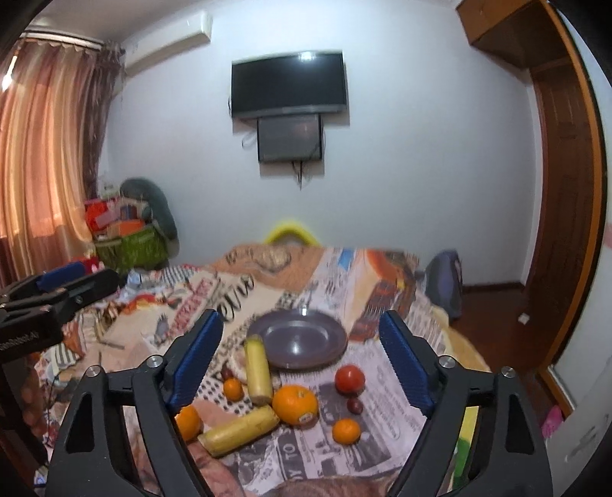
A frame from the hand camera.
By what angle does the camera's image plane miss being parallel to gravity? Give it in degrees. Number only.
19
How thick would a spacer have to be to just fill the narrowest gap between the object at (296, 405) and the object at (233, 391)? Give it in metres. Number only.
0.055
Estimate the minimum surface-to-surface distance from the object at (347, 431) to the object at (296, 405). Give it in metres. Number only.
0.027
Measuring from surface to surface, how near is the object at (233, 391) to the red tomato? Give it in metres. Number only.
0.140
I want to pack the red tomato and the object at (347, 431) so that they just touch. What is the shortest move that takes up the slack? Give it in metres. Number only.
0.061
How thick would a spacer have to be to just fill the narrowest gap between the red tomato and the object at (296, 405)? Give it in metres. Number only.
0.056
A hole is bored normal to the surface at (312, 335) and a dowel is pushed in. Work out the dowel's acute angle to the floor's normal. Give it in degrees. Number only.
3
